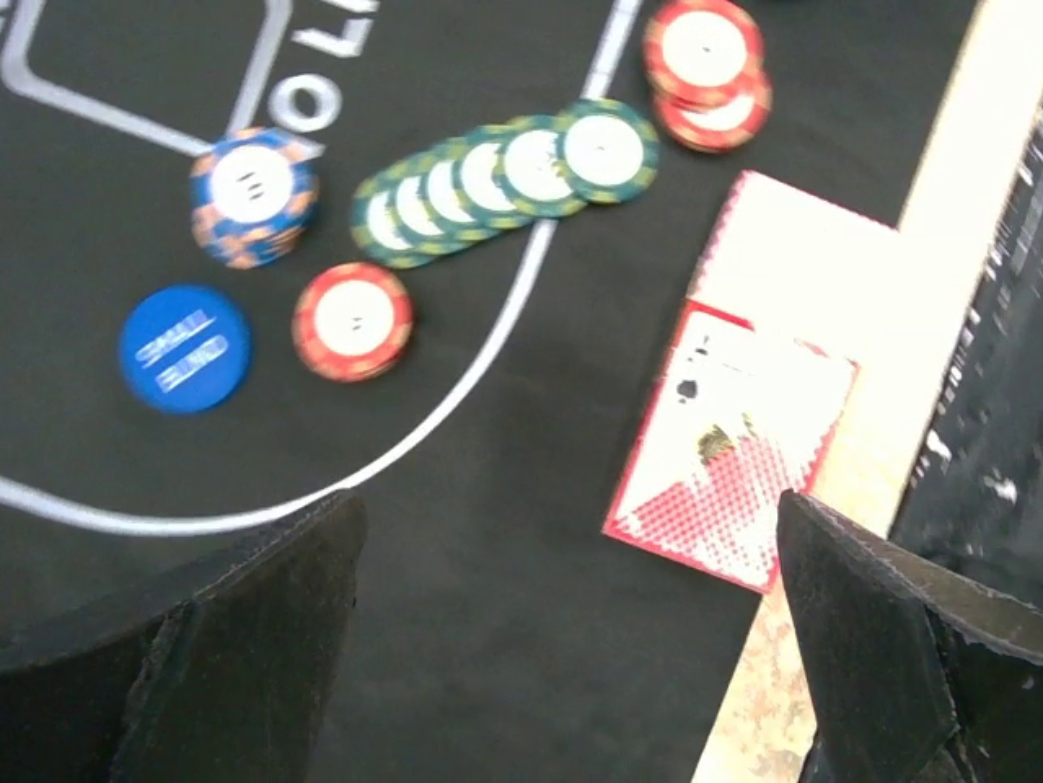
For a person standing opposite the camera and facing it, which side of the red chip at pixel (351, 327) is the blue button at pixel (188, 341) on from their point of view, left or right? right
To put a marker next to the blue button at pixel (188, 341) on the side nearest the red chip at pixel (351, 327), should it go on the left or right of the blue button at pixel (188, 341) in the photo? right
